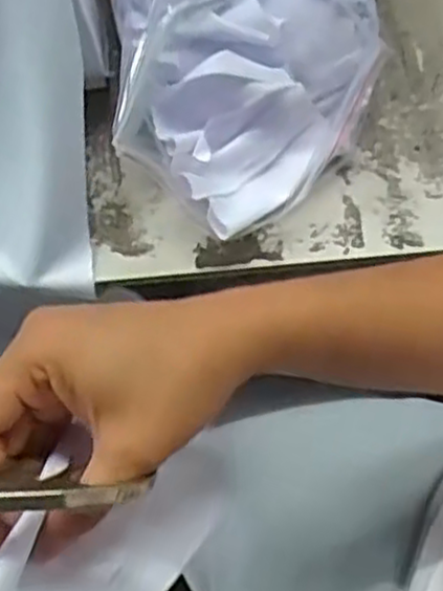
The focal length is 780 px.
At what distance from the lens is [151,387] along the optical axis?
0.309m

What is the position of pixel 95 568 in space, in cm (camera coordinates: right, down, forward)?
(-5.2, 11.3, 33.0)

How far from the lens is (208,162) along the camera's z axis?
18.72 inches

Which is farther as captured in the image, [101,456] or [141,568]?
[141,568]

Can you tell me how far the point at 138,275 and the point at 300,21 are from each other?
0.605ft

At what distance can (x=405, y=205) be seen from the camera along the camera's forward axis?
49.6cm

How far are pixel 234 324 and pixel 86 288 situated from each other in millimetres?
181

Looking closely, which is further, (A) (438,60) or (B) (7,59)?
(A) (438,60)

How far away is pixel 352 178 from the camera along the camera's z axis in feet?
1.665

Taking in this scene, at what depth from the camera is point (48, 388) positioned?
12.15 inches

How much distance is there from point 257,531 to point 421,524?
126mm

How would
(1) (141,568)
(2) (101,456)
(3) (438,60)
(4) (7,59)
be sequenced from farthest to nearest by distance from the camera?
(3) (438,60)
(4) (7,59)
(1) (141,568)
(2) (101,456)

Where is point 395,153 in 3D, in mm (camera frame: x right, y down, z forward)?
(116, -95, 515)

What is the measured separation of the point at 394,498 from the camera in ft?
1.722

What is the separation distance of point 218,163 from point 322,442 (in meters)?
0.240

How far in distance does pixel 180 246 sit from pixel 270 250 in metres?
0.056

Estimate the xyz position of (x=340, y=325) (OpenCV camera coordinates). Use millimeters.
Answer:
(55, 14, 355)

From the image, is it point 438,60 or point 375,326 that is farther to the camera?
point 438,60

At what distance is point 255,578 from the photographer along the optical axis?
55.3 centimetres

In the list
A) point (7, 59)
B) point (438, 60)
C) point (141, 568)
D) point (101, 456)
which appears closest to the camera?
point (101, 456)

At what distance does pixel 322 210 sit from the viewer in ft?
1.626

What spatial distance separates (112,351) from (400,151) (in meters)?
0.287

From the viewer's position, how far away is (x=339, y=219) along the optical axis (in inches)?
19.40
